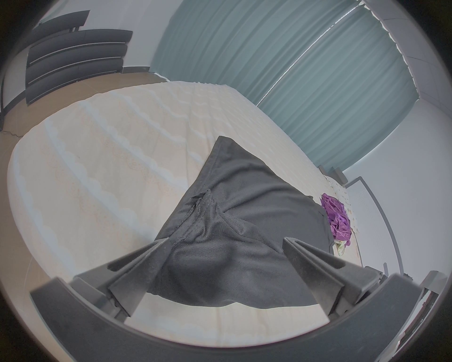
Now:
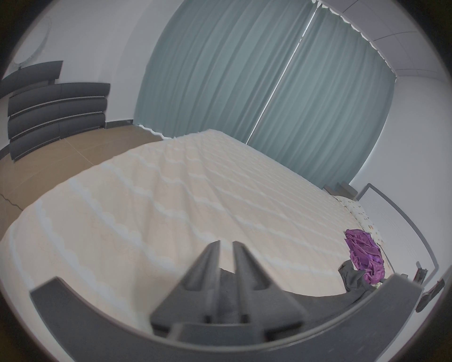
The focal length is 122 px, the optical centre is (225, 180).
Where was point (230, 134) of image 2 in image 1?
[242, 94]
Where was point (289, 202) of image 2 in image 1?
[279, 149]
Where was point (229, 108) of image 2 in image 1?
[247, 69]
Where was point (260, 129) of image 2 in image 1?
[272, 96]
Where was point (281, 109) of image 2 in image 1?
[296, 83]
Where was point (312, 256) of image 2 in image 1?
[285, 178]
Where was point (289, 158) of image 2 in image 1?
[293, 129]
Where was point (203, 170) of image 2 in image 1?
[220, 106]
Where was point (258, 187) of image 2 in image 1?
[256, 130]
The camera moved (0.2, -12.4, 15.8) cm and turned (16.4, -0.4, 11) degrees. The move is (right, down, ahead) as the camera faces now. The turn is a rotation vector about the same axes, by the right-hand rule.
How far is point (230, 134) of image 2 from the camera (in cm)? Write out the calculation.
Same point in image 1: (242, 94)
Lens distortion: too large to triangulate
Depth ~ 141.6 cm
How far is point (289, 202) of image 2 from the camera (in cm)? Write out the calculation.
Same point in image 1: (279, 149)
Lens distortion: too large to triangulate
Depth ~ 45.0 cm
